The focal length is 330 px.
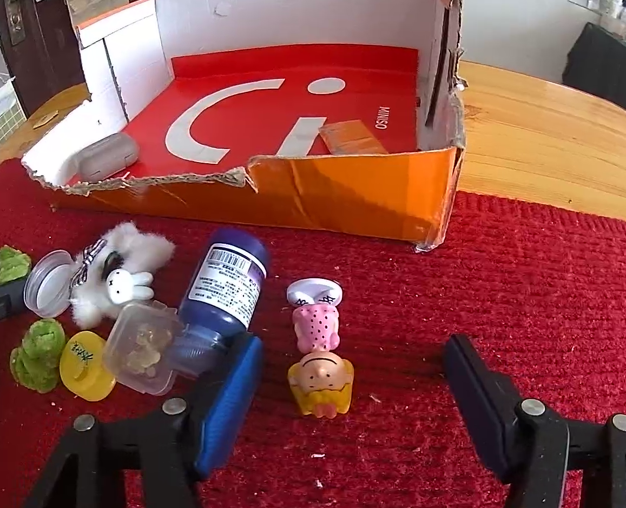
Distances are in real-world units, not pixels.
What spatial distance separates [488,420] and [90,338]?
0.501 feet

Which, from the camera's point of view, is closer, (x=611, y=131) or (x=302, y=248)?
(x=302, y=248)

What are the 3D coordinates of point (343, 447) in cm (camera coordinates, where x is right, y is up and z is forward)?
(0.9, -6.8, 10.3)

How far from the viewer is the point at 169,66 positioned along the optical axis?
29.5 centimetres

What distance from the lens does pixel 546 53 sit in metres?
0.864

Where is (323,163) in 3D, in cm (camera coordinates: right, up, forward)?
(0.3, 3.1, 11.0)

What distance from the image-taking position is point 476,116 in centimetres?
23.4

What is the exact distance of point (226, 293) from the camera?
0.113m

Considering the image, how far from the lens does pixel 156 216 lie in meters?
0.173

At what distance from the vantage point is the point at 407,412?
108 millimetres

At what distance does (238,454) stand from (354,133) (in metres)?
0.188

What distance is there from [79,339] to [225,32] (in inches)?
11.50

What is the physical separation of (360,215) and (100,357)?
12.7cm

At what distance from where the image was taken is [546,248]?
0.143 meters

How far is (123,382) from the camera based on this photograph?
11.0 cm

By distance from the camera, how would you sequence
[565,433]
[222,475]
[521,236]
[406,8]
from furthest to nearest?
[406,8] > [521,236] > [222,475] > [565,433]

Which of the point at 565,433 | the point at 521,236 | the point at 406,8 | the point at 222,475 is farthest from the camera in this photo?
the point at 406,8

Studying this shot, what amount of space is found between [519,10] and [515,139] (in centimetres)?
113.5

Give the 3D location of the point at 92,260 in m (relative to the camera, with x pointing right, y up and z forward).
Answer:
(-0.114, -0.003, 0.144)

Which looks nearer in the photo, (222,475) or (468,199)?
(222,475)

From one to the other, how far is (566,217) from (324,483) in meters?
0.189

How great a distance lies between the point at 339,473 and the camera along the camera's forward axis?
0.097 metres
